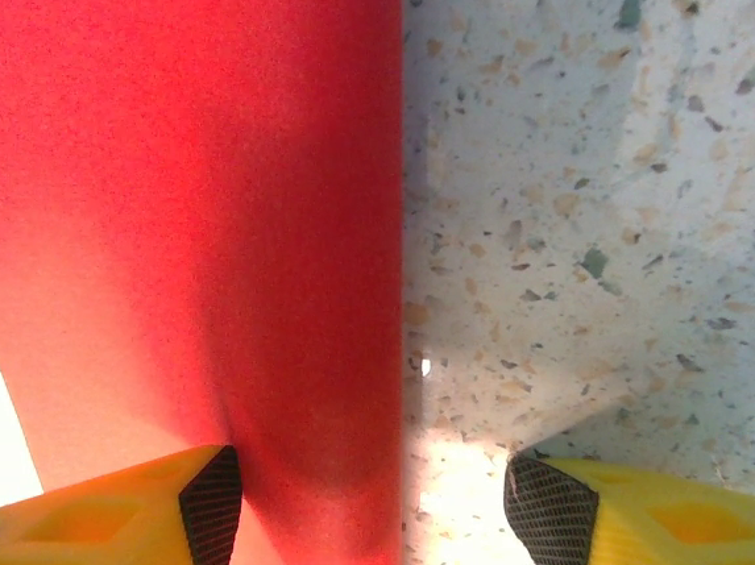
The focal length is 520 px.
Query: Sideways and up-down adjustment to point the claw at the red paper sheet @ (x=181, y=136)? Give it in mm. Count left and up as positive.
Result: [30, 58]
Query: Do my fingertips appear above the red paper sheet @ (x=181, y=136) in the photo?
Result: no
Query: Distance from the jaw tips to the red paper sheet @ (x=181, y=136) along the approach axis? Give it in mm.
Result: 8
